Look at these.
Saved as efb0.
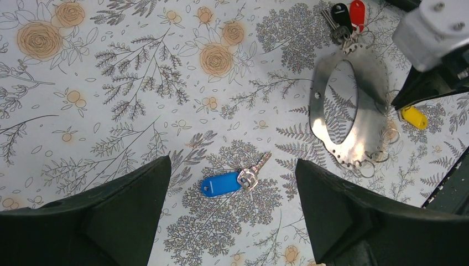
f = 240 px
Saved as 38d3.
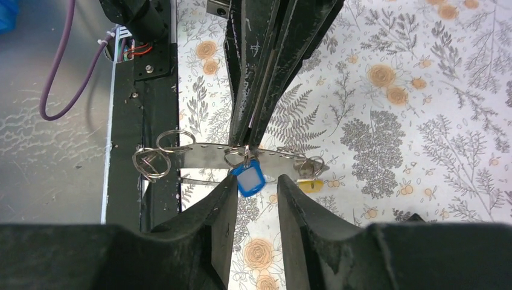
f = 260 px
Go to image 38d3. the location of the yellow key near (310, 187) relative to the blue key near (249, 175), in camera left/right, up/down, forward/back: 0.08 metres right, 0.04 metres down and 0.21 metres forward
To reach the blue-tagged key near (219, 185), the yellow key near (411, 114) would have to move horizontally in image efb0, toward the left.
